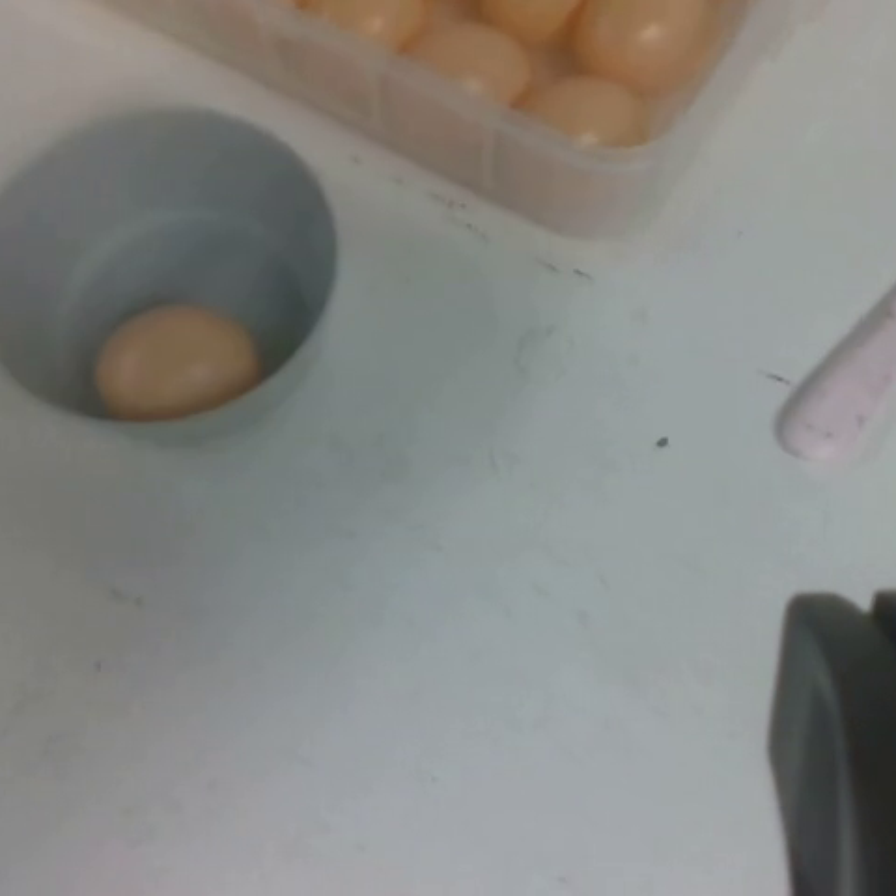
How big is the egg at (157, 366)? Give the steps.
Physical size ≈ 5.3 cm
Edges: (95, 385), (251, 338)
Apparent size = sqrt((251 - 95)^2 + (385 - 338)^2) = 163 px
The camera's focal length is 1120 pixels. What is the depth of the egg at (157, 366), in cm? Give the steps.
Depth = focal length * physical size / apparent size = 1120 * 5.3 / 163 = 36.4 cm
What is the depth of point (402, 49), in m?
0.416
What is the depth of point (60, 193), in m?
0.406
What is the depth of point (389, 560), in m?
0.382
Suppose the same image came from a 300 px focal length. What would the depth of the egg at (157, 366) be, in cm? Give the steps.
Depth = focal length * physical size / apparent size = 300 * 5.3 / 163 = 9.8 cm
